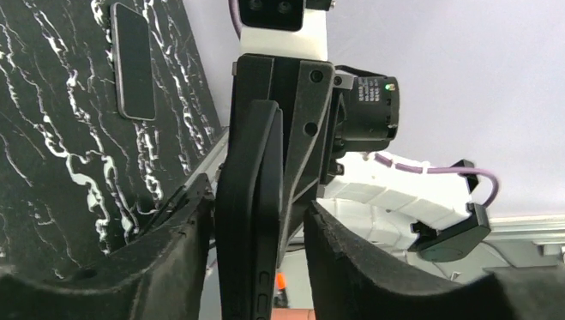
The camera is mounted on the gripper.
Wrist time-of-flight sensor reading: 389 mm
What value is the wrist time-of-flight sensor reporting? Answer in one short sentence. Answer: The wrist time-of-flight sensor reads 389 mm.
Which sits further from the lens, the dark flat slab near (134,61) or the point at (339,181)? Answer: the dark flat slab near (134,61)
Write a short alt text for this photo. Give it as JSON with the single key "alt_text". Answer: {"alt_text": "Black gripper fingers on either side of a dark slab, with a phone on a black marbled surface and white and black robot arm parts nearby."}
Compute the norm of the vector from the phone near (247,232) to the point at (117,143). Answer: approximately 37.8 cm
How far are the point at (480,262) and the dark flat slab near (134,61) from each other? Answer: approximately 71.4 cm
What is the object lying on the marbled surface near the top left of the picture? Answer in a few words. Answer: A black phone
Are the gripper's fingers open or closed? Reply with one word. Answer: Open
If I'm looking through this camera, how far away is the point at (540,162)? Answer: approximately 72.0 cm
